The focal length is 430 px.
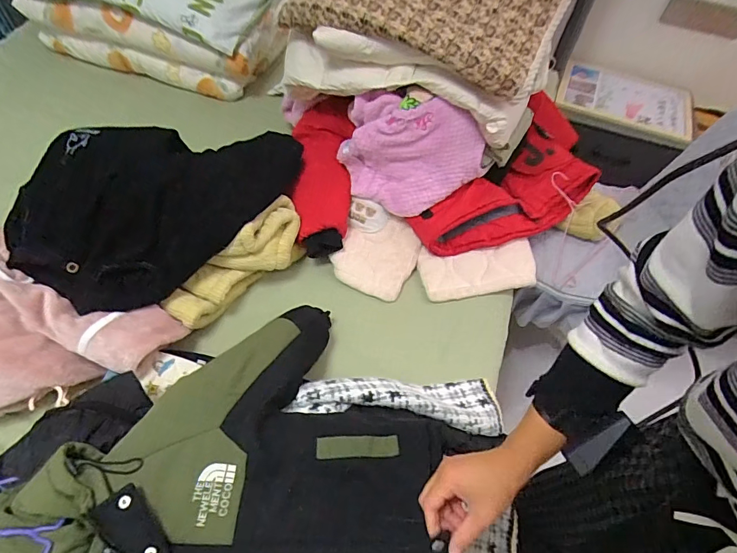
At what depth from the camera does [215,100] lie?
4.184 feet

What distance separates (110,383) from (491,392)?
64.5cm

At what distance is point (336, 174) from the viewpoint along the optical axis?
3.177 ft

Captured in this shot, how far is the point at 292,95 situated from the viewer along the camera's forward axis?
3.469ft

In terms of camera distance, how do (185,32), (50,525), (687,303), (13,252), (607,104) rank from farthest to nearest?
(607,104) > (185,32) > (13,252) > (50,525) > (687,303)

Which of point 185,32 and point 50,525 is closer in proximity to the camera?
point 50,525

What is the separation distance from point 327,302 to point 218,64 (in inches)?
30.03

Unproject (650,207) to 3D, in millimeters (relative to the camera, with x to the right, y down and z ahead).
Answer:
(730, -179, 1113)

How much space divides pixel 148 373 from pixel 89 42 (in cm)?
108.3

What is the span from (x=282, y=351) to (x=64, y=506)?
0.330 m

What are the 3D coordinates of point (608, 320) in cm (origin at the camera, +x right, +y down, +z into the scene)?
(22.0, 4.1, 39.5)

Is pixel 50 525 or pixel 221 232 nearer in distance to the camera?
pixel 50 525

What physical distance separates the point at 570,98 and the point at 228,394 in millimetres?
1432

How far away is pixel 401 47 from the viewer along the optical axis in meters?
0.799

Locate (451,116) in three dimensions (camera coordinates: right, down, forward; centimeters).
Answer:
(16.3, -31.5, 84.5)

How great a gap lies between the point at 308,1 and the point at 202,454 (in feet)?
2.755

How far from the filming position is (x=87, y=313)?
747mm

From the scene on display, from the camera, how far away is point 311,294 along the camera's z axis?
2.962 ft

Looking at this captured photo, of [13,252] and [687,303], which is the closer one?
[687,303]

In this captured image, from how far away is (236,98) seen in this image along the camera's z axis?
4.165 feet

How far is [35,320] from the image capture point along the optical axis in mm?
735

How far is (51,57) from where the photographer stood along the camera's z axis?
1322 mm

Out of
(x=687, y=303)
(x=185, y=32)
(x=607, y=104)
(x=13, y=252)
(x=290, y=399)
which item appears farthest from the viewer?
(x=607, y=104)
